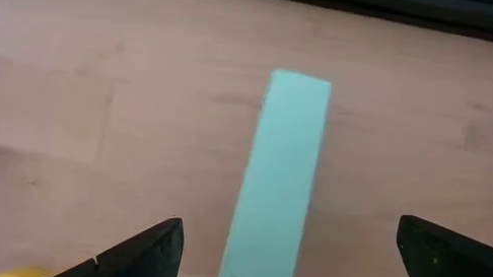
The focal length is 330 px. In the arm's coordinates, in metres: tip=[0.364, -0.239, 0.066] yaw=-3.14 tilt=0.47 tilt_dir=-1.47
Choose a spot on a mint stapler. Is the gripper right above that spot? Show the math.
Mint stapler: at (272, 201)
Going straight down, the gripper lands at: (287, 227)
Gap right in the picture ≈ -0.006 m
Gap up in the picture ≈ 0.009 m
Picture right, in the arm's axes = (cos(yaw), sin(yaw)) = (cos(-3.14), sin(-3.14)) = (-1.000, -0.002)
Picture up, in the arm's axes = (-sin(yaw), cos(yaw)) = (0.002, -1.000)
Move = gap right × picture right + gap up × picture up = -0.006 × (-1.000, -0.002) + 0.009 × (0.002, -1.000) = (0.006, -0.009) m
Target = tip + move = (0.364, -0.239) + (0.006, -0.009) = (0.370, -0.248) m
Distance to move = √(0.006² + (-0.009)²) = 0.011 m
Lined up (within 0.02 m)? 0.011 < 0.02, so yes
